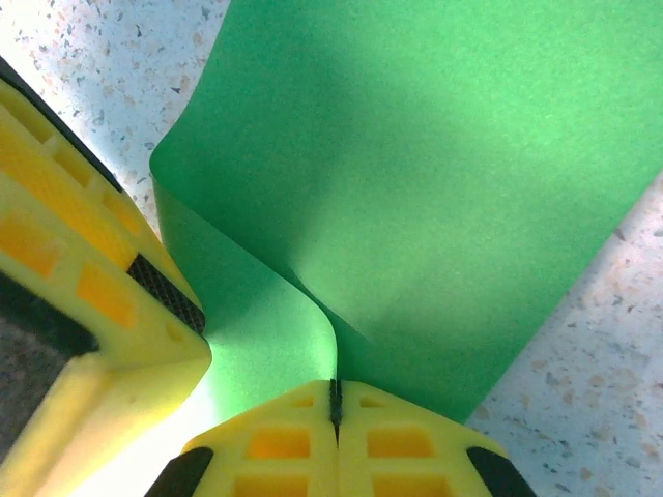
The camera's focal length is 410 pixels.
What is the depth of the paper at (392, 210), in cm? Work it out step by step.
Actual span ≈ 9.8 cm
Edges: (186, 210), (627, 210)
Span in pixels = 627 - 186 = 441 px
Distance = focal length × actual span / span in pixels = 410 × 9.8 / 441 = 9.1 cm
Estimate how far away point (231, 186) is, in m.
0.103
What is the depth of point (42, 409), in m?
0.042
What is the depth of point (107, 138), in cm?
11.8
